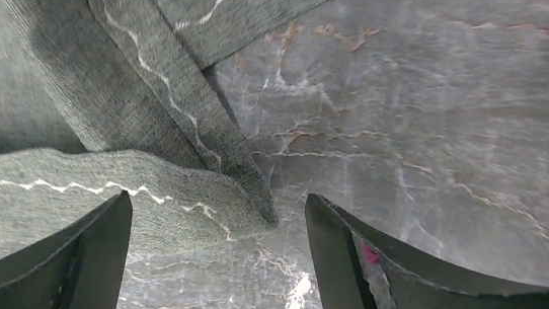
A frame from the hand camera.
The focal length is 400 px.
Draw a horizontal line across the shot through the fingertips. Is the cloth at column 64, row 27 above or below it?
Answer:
above
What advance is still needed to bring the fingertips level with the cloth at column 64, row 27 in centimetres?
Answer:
5.1 centimetres
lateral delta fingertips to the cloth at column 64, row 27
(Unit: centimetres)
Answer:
5.8 centimetres to the left
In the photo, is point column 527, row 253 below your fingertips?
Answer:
yes
